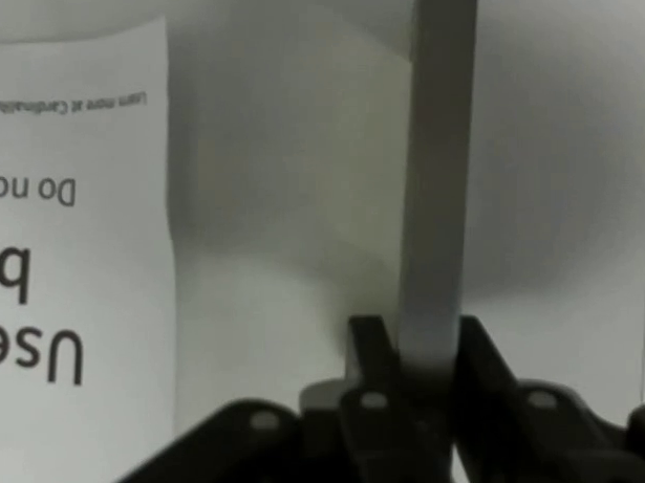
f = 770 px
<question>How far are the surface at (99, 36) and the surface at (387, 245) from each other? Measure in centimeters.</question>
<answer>approx. 9.5 cm</answer>
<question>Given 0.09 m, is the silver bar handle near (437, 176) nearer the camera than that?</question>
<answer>no</answer>
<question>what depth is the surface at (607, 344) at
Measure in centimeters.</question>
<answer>approx. 20.3 cm</answer>
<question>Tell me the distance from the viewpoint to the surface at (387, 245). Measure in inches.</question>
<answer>approx. 7.9 in</answer>
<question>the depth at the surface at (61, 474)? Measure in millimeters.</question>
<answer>approx. 194 mm</answer>
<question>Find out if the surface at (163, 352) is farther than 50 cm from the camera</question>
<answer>no</answer>
